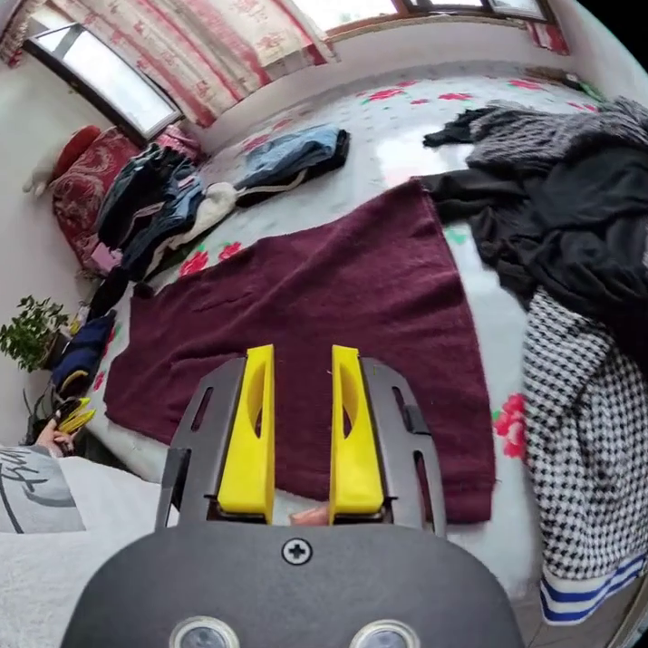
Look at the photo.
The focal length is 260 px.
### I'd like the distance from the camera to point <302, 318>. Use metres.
0.477 metres

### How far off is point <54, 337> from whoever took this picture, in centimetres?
89.3 centimetres

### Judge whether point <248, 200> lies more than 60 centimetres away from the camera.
Yes

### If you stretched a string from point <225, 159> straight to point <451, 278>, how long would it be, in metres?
1.863 metres

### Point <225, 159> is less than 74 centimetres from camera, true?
No

